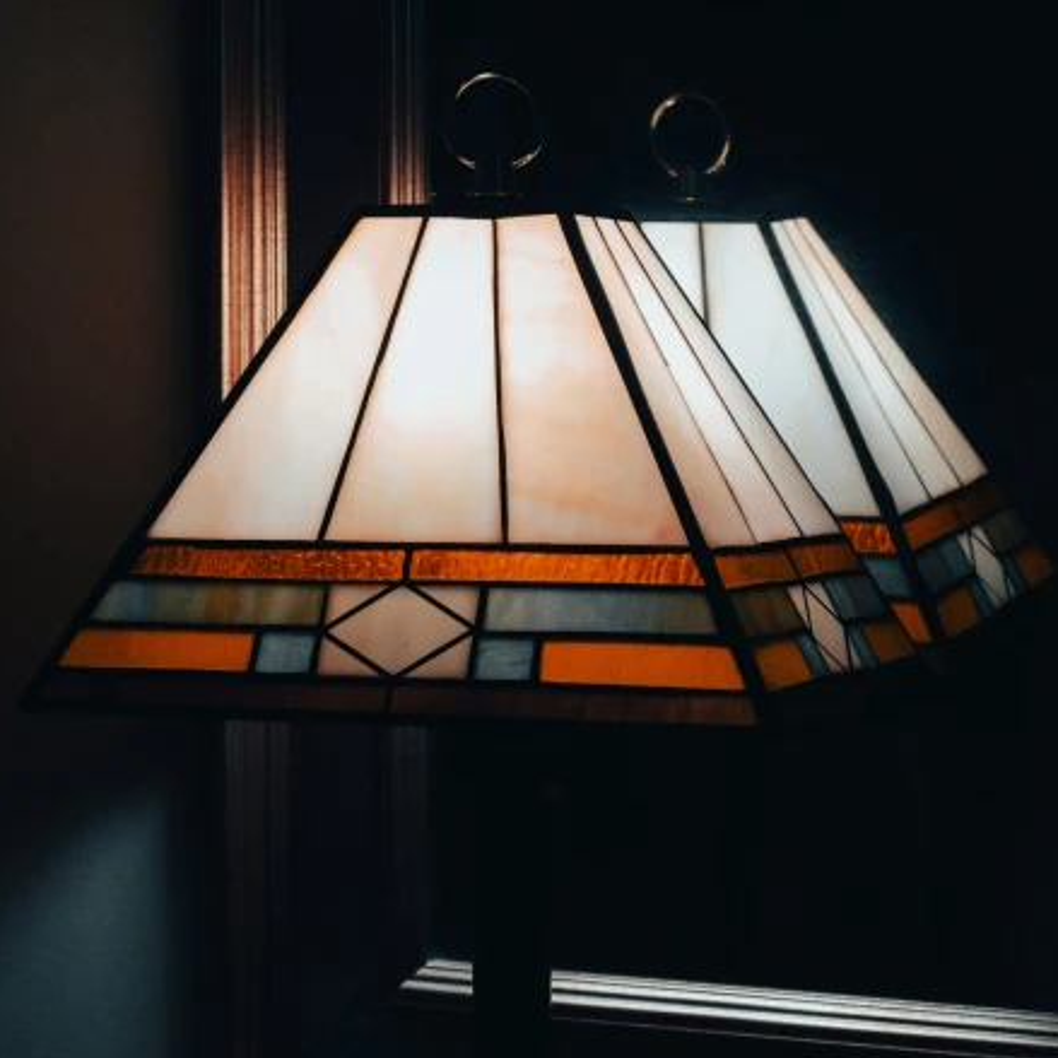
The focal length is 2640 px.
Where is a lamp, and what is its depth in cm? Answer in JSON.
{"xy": [485, 504], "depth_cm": 114.6}
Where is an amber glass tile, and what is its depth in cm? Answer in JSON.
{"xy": [557, 567], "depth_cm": 112.4}
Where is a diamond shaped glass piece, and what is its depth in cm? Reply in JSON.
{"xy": [396, 630], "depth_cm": 113.9}
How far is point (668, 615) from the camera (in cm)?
109.6
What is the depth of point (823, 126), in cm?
169.6
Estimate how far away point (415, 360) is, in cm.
120.0
